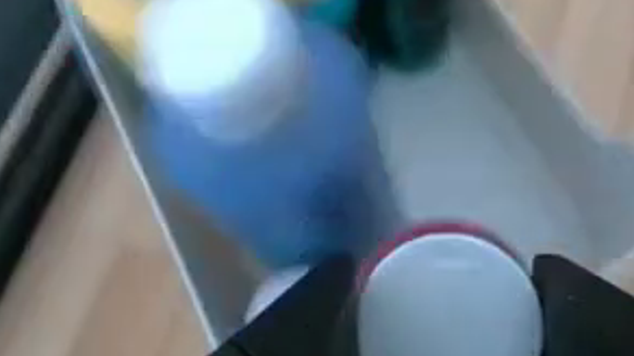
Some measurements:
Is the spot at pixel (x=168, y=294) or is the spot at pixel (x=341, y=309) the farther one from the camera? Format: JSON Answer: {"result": "spot at pixel (x=168, y=294)"}
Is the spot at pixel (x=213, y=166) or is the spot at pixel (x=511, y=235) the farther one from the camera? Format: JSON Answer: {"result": "spot at pixel (x=511, y=235)"}
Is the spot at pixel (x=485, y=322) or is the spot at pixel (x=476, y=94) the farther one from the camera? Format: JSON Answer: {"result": "spot at pixel (x=476, y=94)"}
